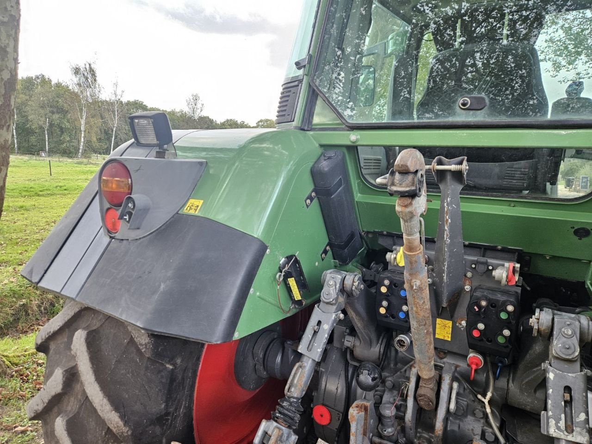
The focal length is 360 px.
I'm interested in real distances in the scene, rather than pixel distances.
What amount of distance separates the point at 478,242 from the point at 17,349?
3880mm

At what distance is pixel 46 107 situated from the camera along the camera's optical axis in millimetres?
23516

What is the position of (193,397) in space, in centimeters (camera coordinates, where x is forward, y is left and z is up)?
(129, 37, -63)

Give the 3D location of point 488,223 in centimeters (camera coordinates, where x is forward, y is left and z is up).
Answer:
(151, -80, -1)

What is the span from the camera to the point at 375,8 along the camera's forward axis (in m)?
1.77

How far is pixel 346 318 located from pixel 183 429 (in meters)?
0.84

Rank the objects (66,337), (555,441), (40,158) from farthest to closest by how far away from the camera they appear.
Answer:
(40,158)
(66,337)
(555,441)

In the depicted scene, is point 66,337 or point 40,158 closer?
point 66,337

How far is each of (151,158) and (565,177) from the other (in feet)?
5.25

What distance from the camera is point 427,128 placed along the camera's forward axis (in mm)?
1476

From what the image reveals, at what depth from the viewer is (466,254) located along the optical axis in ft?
5.29

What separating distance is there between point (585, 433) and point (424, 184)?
854 millimetres

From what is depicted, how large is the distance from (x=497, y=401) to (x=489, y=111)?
45.5 inches

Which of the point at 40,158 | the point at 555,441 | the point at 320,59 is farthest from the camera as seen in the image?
the point at 40,158

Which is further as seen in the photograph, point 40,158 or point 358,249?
point 40,158

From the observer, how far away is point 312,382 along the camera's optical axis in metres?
1.67

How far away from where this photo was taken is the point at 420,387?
140 centimetres

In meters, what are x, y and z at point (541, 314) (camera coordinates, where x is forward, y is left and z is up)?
(1.20, -0.81, -0.31)

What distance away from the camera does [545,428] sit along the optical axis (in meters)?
1.08

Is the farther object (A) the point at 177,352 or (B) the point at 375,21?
(B) the point at 375,21

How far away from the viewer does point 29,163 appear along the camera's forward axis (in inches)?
705

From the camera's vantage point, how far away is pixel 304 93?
5.76 feet

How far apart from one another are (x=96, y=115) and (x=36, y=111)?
3699mm
